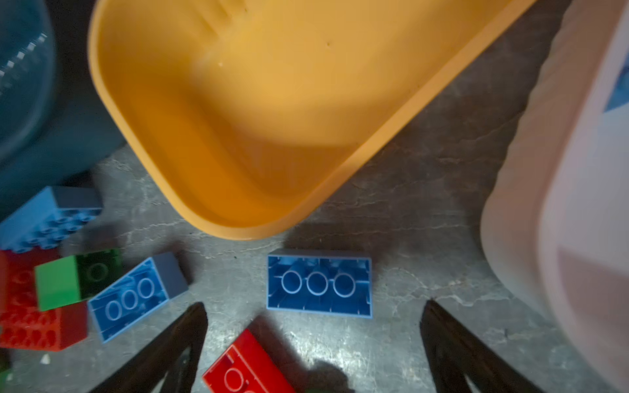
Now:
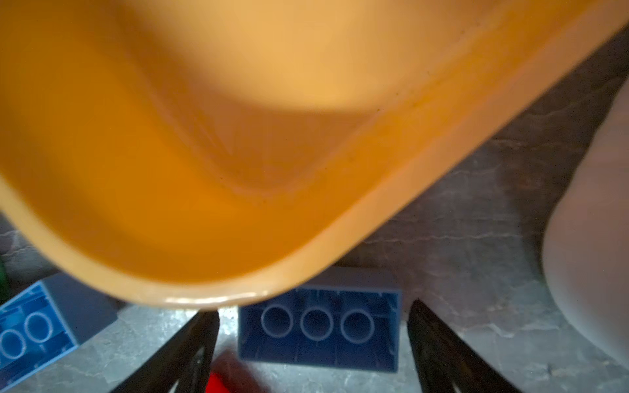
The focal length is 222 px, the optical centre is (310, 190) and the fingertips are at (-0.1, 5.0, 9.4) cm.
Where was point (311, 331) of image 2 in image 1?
[314, 289]
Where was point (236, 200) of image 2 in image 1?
[266, 205]
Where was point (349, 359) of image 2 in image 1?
[339, 309]
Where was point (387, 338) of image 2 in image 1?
[364, 293]
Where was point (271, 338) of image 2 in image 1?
[288, 294]
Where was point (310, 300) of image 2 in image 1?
[312, 267]
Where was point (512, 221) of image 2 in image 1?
[460, 215]
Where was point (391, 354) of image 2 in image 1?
[368, 304]
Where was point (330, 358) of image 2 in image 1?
[327, 308]
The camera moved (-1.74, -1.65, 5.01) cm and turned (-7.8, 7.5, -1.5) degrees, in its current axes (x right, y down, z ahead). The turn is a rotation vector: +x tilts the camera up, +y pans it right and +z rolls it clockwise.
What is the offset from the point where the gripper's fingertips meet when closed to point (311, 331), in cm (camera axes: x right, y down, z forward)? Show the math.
In image 1: (314, 289)
Lens distortion: small
With the camera's turn undone = (314, 289) rotated by (7.8, -7.5, 1.5) degrees = (283, 255)
Shift in y = 255 - 331 = -76 px
Pixels from centre = 255 - 190 = 65 px
Depth = (focal length · move down - pixels from centre · move ahead) / shift = (222 · (-1.65) - 65 · 5.01) / (-76) = (-366.3 - 325.65) / (-76) = -691.95 / (-76) = 9.1 cm
Right of the camera ≈ 0.0 cm
Down from the camera ≈ 5.4 cm
From the fingertips = (right, down, depth) - fingertips = (0.0, 5.4, 9.1) - (-0.1, 5.0, 9.4) = (0.1, 0.4, -0.3) cm
If I closed now, would that point be between the fingertips? yes
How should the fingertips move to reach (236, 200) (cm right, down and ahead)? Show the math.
In image 1: (266, 205)
Lens distortion: small
With the camera's turn undone = (266, 205) rotated by (7.8, -7.5, 1.5) degrees = (235, 173)
Shift in y = 173 - 200 = -27 px
Pixels from centre = 173 - 190 = -17 px
Depth = (focal length · move down - pixels from centre · move ahead) / shift = (222 · (-1.65) - (-17) · 5.01) / (-27) = (-366.3 - (-85.17)) / (-27) = -281.13 / (-27) = 10.4 cm
Right of the camera = (x - centre x) · depth / focal length = (236 - 310) · 10.4 / 222 = -3.5 cm
Down from the camera = (y - centre y) · depth / focal length = (200 - 190) · 10.4 / 222 = 0.5 cm
From the fingertips = (right, down, depth) - fingertips = (-3.5, 0.5, 10.4) - (-0.1, 5.0, 9.4) = (-3.4, -4.5, 1.0) cm
If I closed now, would that point be between the fingertips? no
